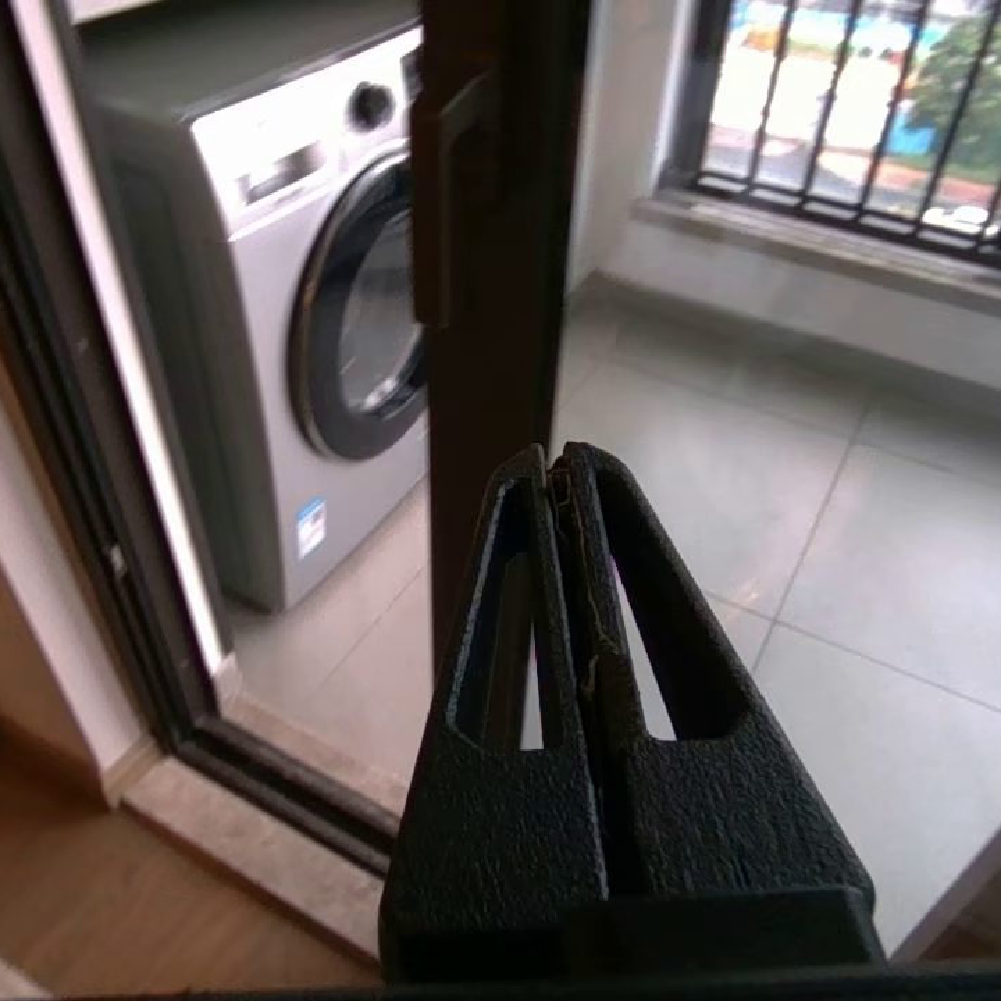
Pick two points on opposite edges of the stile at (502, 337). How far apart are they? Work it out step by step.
Physical size ≈ 8.5 cm
Edges: (425, 331), (559, 343)
Apparent size = √((559 - 425)² + (343 - 331)²) = 135 px
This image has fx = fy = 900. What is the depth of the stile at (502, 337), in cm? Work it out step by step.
Distance from the camera = focal length · physical size / apparent size = 900 · 8.5 / 135 = 56.7 cm
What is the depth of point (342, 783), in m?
1.332
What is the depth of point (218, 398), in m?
1.280
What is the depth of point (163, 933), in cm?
116.3
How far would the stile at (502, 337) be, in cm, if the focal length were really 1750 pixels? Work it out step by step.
Distance from the camera = focal length · physical size / apparent size = 1750 · 8.5 / 135 = 110.2 cm
